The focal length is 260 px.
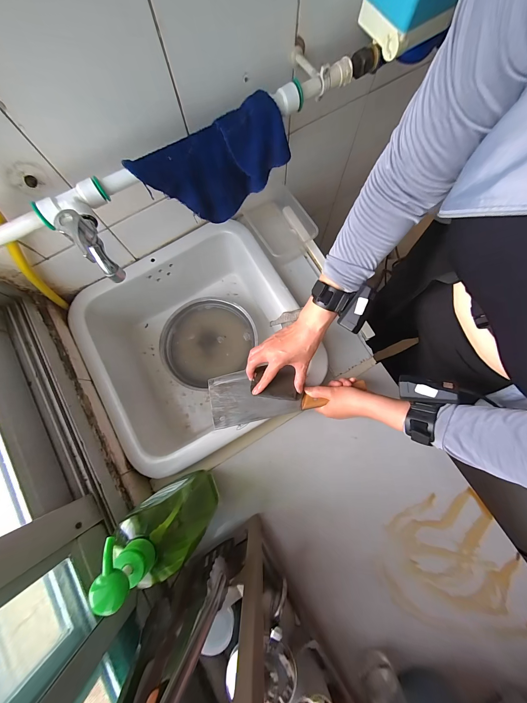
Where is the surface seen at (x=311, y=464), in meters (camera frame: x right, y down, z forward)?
(0.097, 0.231, 0.524)

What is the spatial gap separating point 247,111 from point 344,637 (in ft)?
2.79

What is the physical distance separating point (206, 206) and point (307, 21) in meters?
0.31

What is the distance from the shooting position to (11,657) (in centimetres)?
37.6

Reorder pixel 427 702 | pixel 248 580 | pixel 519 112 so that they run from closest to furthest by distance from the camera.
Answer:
pixel 519 112 < pixel 248 580 < pixel 427 702

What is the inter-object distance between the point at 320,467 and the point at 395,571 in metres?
0.22

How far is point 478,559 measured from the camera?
47.7 cm

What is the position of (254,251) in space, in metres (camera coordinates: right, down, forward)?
(-0.021, -0.223, 0.572)

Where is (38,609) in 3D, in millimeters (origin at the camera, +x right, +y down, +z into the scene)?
(-369, 422, 419)

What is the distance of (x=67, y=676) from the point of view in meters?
0.25

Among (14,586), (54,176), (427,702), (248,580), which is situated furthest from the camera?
(427,702)

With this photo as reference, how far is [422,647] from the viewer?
18.15 inches

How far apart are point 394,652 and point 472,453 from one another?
0.42 metres

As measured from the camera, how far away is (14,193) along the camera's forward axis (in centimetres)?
35.2

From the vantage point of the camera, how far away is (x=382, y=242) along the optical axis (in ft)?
1.14

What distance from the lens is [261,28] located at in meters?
0.38

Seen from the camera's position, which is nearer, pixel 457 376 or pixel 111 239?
pixel 457 376

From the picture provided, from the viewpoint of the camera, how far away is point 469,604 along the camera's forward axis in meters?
0.47

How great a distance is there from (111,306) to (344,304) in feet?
1.71

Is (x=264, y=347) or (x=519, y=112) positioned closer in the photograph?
(x=519, y=112)

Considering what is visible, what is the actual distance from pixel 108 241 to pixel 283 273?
0.38 meters

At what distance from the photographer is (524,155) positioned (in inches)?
6.55
